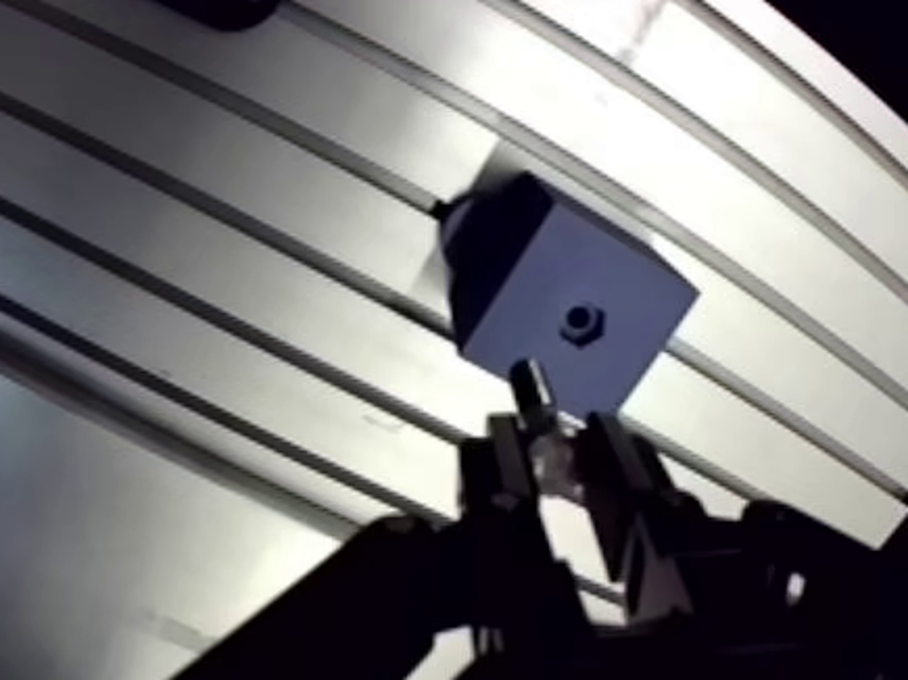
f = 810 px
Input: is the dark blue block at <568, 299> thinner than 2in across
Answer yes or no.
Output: no
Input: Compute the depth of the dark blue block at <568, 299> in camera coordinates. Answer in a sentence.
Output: In camera coordinates, the dark blue block at <568, 299> has a depth of 31.6cm.
